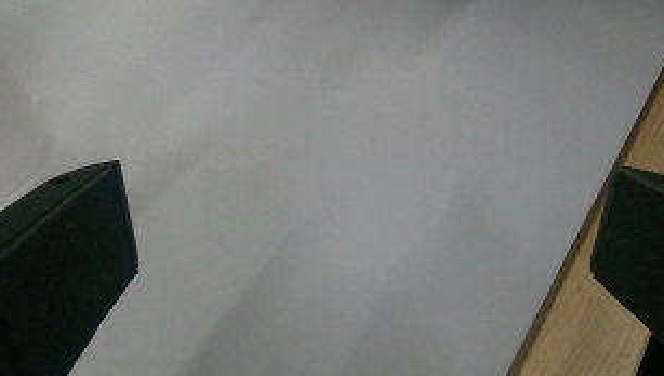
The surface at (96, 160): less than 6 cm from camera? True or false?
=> false
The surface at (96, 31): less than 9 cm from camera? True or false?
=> false
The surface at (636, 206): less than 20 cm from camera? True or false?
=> true
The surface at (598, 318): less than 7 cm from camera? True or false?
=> false
